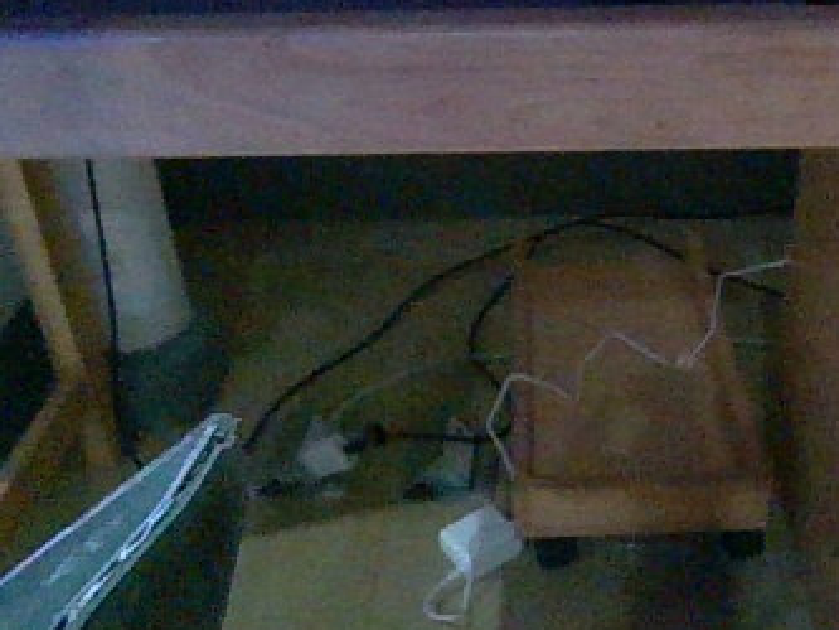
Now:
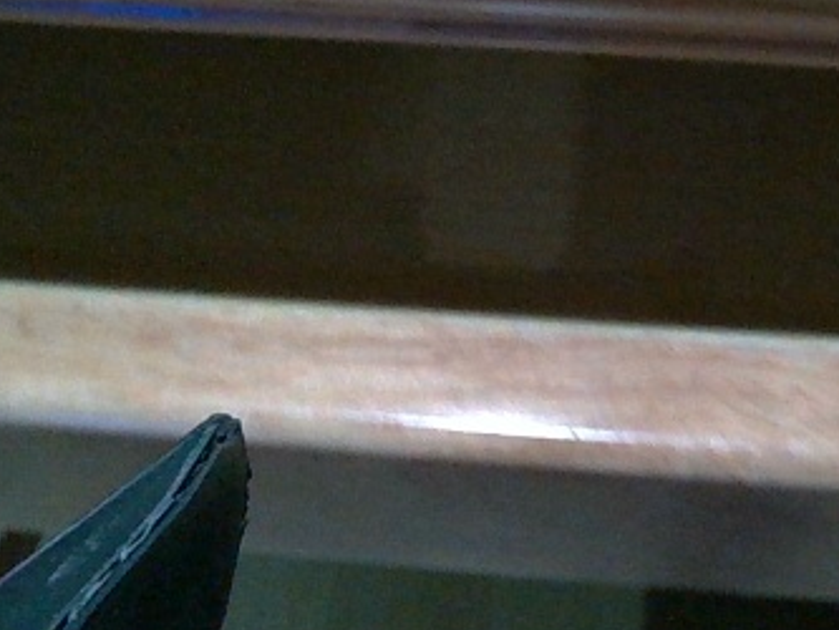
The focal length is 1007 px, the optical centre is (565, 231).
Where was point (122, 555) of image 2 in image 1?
on the gripper
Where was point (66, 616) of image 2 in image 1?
on the gripper
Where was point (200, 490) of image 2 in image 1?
on the gripper
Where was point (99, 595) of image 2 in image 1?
on the gripper
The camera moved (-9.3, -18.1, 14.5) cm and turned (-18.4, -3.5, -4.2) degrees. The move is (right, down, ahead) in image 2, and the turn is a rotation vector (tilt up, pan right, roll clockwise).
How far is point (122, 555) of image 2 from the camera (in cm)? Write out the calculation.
Match in image 1: it moves with the camera, so can't triangulate
Depth ~ 7.8 cm
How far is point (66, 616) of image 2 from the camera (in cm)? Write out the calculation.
Match in image 1: it moves with the camera, so can't triangulate
Depth ~ 7.2 cm
